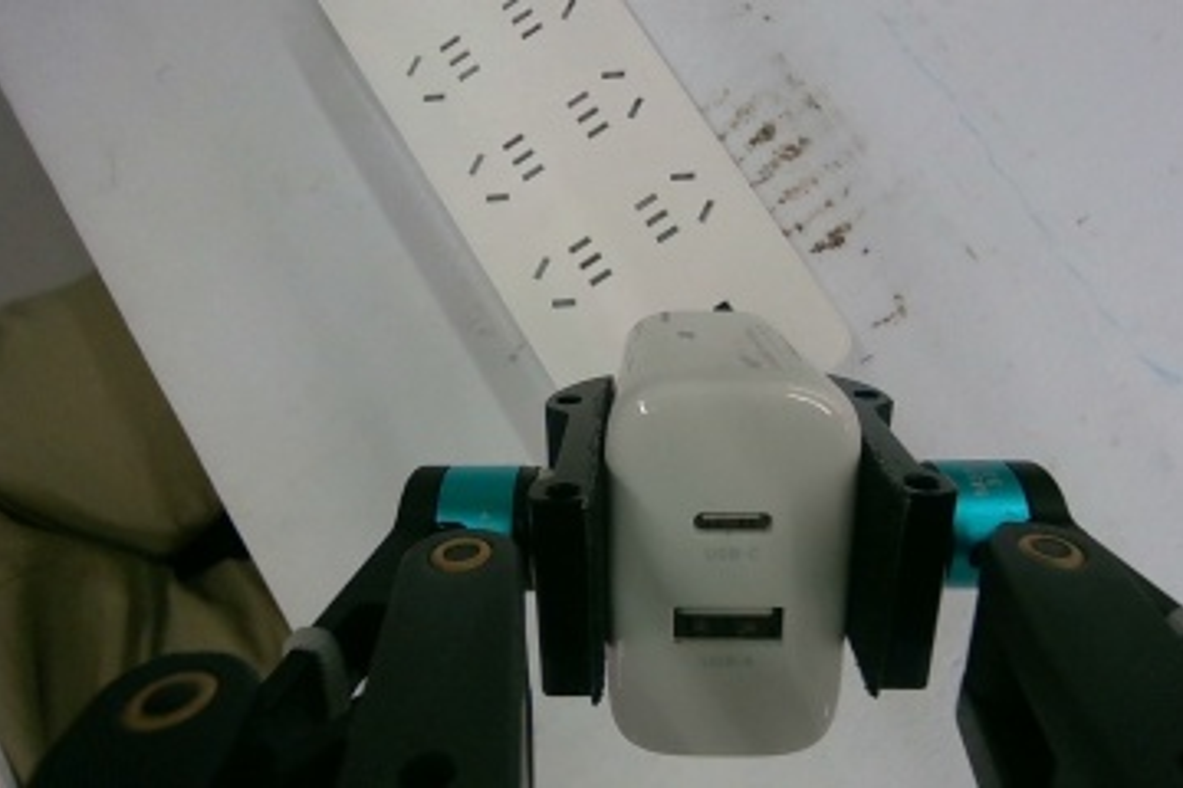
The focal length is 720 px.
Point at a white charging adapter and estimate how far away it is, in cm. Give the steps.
Position in the image: (731, 454)
Endpoints: (612, 533), (849, 533)
Span in pixels = 849 − 612 = 237 px
Real span ≈ 2.8 cm
Distance from the camera = focal length × real span / span in pixels = 720 × 2.8 / 237 = 8.5 cm
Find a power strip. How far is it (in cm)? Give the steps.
Position in the image: (609, 218)
Endpoints: (478, 253), (691, 105)
Span in pixels = √((691 − 478)² + (253 − 105)²) = 259 px
Real span ≈ 8.4 cm
Distance from the camera = focal length × real span / span in pixels = 720 × 8.4 / 259 = 23.4 cm
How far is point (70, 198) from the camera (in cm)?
28.0
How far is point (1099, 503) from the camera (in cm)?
23.4
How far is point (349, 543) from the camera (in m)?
0.257
